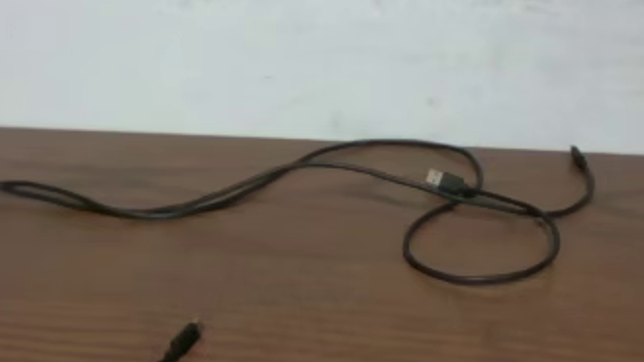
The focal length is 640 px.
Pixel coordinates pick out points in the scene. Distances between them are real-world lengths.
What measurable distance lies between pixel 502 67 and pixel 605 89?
3.86 inches

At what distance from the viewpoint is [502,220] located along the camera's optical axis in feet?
1.590

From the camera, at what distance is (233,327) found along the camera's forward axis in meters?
0.373

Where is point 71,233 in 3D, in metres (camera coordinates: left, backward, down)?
(0.180, -0.473, 0.039)

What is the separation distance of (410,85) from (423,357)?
0.311 metres

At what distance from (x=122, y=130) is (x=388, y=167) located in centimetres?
27.0

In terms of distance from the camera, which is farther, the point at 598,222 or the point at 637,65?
the point at 637,65

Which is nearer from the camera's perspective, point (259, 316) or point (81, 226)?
point (259, 316)

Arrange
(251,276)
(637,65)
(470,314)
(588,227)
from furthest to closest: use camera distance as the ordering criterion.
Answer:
1. (637,65)
2. (588,227)
3. (251,276)
4. (470,314)

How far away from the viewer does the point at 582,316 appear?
37.7cm

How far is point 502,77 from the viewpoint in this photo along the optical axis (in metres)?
0.580

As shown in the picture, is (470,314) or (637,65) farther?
(637,65)

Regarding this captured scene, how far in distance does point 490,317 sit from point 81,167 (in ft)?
1.246

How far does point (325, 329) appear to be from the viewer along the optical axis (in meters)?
0.371

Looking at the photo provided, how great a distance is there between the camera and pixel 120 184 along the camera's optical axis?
0.542 m

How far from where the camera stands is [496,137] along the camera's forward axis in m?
0.605

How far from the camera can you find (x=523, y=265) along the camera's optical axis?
0.428 meters

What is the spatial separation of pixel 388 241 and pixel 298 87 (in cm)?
21.3

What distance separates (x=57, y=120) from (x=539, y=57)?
46.5 centimetres

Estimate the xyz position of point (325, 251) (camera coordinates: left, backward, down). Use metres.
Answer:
(-0.003, -0.447, 0.050)

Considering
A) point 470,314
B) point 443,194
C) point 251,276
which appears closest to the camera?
point 470,314

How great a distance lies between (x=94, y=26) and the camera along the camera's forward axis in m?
0.610

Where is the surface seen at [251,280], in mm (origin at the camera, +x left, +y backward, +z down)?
(45, -416, 66)
